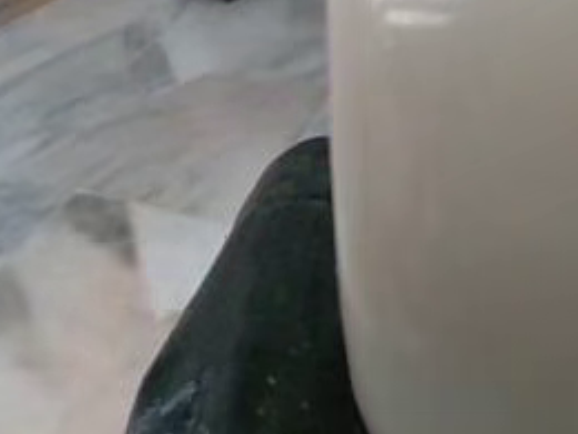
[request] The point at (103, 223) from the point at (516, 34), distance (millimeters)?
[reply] 1316
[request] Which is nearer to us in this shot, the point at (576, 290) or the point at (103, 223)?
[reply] point at (576, 290)
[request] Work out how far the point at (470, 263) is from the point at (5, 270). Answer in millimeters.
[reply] 1341
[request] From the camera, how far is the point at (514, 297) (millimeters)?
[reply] 77
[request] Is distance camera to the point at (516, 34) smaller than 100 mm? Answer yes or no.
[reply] yes
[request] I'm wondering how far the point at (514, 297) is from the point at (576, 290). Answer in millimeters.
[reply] 5
